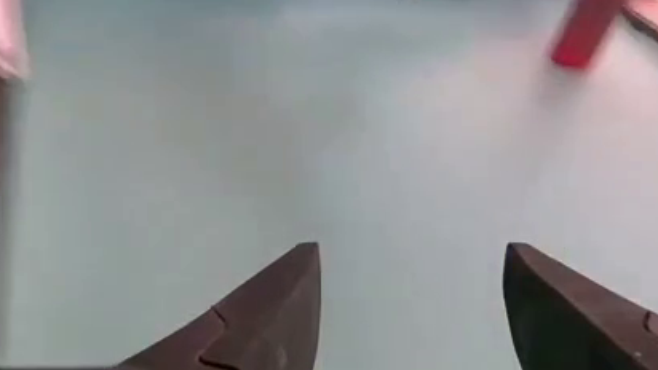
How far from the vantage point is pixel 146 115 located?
395 millimetres

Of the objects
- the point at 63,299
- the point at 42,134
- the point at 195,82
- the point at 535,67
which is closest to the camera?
the point at 63,299

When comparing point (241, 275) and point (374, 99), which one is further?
point (374, 99)

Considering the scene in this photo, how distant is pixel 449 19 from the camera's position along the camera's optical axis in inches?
23.97

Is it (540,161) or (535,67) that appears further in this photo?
(535,67)

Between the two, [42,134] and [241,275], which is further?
[42,134]

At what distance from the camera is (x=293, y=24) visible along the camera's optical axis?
20.75 inches

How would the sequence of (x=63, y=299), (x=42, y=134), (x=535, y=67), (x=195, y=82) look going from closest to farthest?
(x=63, y=299) → (x=42, y=134) → (x=195, y=82) → (x=535, y=67)

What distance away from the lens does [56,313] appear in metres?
0.276

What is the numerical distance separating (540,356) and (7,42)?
0.463 m

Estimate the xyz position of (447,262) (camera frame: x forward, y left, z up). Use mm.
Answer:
(340, -80, -52)

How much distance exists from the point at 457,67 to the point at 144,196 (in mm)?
342

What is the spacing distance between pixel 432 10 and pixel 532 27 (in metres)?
0.137

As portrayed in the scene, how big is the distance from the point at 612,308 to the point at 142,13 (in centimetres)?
49.8

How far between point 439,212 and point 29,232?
26.2cm

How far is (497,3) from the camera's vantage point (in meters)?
0.673

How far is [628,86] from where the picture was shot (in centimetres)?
57.5

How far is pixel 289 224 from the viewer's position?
13.53 inches

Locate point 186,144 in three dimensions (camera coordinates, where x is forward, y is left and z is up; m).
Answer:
(0.382, 0.102, 0.030)

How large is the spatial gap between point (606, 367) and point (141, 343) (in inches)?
9.81

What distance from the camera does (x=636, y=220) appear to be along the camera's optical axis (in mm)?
399

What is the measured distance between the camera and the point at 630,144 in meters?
0.485

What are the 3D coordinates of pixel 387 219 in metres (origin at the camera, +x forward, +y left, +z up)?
(0.362, -0.042, -0.024)
